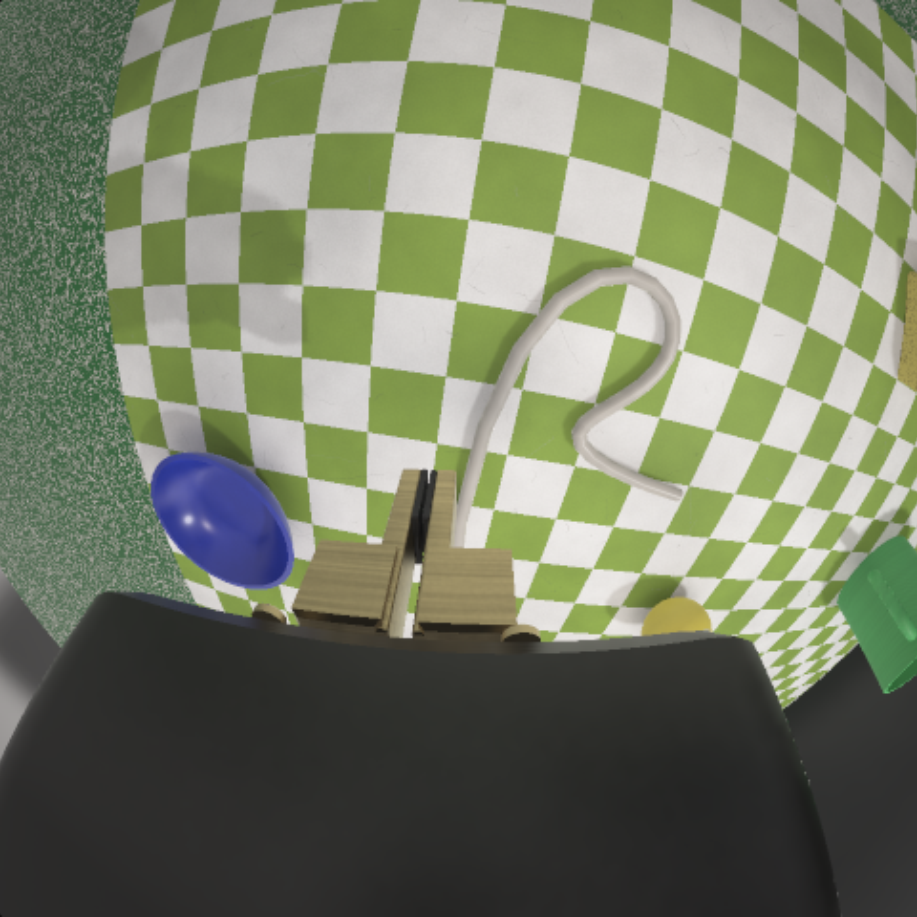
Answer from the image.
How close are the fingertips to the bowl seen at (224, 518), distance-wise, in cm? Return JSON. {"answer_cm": 16.0}
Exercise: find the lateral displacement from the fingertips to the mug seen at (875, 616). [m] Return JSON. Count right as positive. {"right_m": 0.304}
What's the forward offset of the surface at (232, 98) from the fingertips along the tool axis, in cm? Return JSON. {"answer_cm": 6.7}
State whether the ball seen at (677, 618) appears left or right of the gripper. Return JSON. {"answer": "right"}
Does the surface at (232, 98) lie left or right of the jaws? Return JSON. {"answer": "left"}
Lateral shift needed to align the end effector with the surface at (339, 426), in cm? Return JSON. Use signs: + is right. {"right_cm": -4.7}
